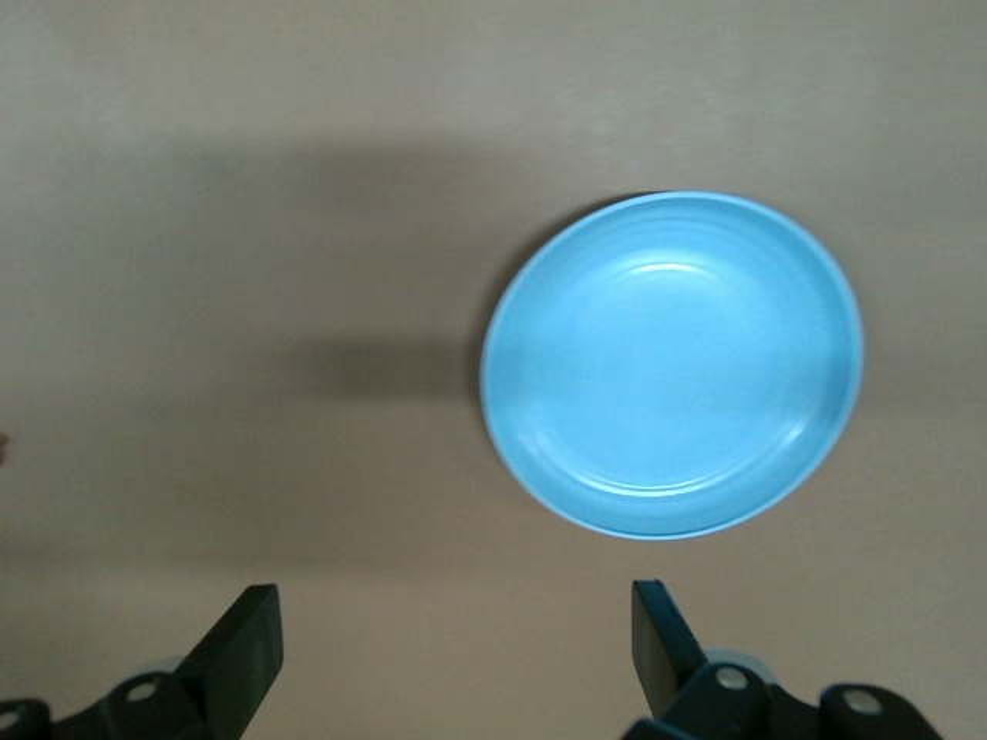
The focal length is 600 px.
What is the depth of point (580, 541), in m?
0.381
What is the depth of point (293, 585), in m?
0.400
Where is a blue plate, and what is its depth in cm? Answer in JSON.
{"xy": [671, 361], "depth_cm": 33.2}
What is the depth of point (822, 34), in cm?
27.9
